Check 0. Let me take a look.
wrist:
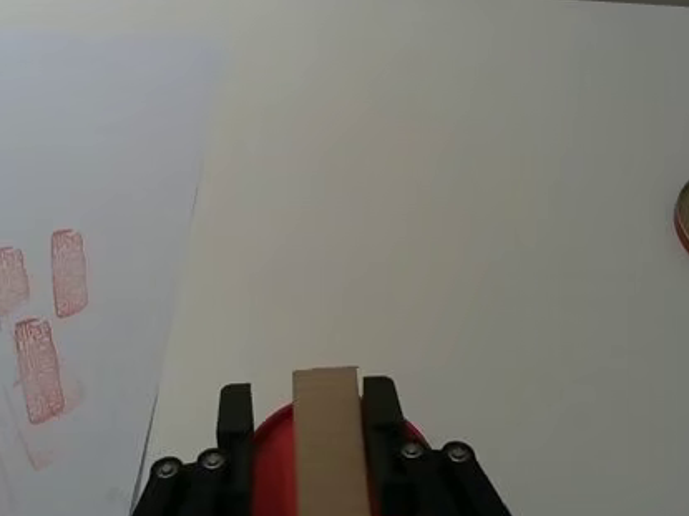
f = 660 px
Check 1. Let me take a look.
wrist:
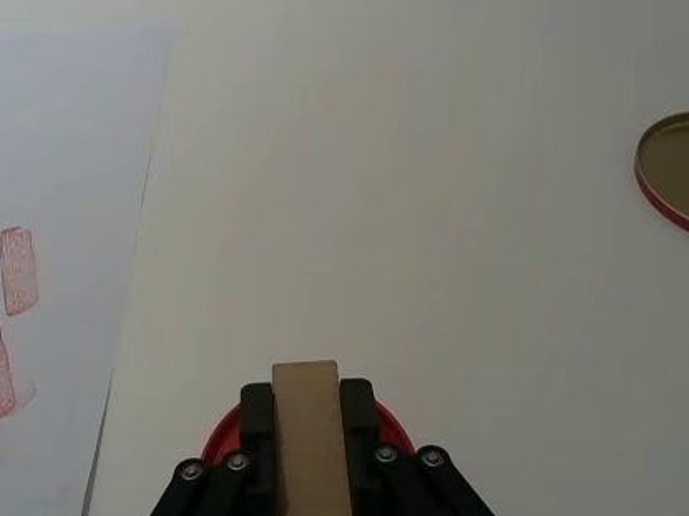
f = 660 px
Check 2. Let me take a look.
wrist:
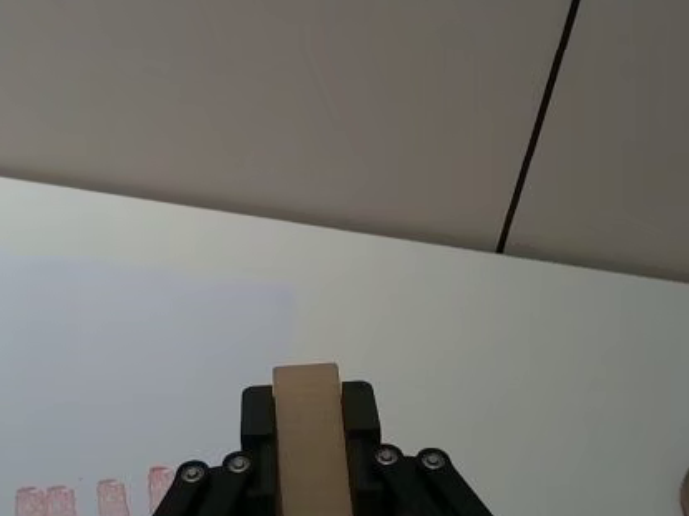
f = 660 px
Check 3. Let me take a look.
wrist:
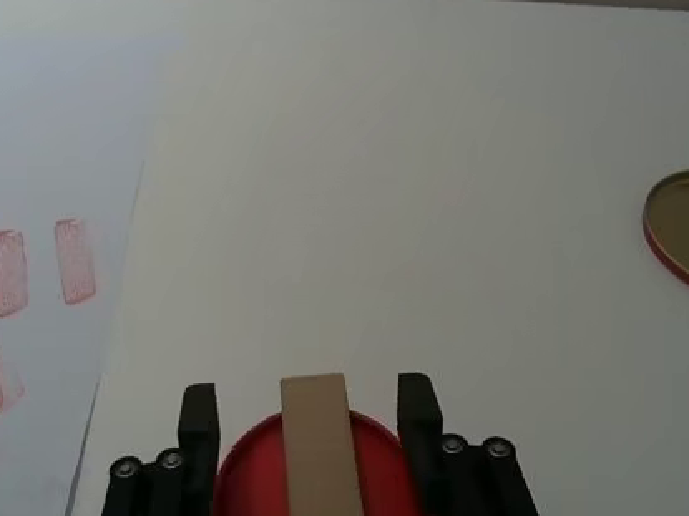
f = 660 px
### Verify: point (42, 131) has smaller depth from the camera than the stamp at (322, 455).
No.

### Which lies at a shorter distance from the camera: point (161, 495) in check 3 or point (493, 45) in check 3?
Point (161, 495) in check 3.

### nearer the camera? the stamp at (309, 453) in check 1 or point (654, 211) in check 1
The stamp at (309, 453) in check 1.

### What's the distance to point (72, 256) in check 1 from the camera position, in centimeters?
24.7 cm.

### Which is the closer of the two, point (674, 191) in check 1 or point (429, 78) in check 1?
Point (674, 191) in check 1.

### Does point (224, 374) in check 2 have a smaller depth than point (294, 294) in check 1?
No.

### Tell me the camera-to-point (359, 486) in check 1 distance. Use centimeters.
15.3 cm.

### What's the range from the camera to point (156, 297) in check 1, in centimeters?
23.7 cm.

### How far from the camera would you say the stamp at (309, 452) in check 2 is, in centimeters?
15.8 cm.

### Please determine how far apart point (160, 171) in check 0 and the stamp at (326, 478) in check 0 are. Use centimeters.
17.3 cm.

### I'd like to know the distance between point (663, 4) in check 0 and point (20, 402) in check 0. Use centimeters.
38.2 cm.

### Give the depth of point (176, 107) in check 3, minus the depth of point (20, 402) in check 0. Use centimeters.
8.4 cm.

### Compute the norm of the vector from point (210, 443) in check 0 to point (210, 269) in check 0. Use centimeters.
7.1 cm.

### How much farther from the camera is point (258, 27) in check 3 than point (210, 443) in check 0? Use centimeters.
12.4 cm.

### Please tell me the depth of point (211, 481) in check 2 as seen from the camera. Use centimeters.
14.4 cm.

